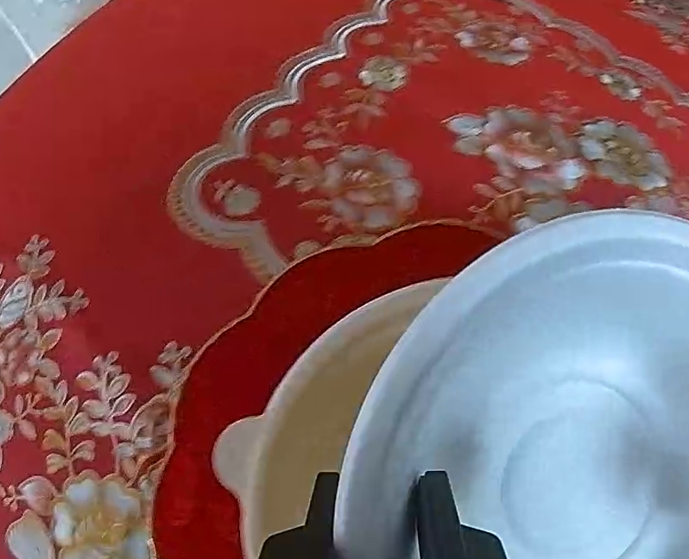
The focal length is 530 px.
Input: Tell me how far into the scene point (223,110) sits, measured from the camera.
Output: 280 mm
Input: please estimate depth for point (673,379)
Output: 126 mm
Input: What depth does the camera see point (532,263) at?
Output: 103 mm
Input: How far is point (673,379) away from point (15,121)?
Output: 365 mm
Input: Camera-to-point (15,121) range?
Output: 284 mm
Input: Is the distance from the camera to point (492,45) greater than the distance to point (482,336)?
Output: yes
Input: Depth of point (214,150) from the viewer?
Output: 268 mm
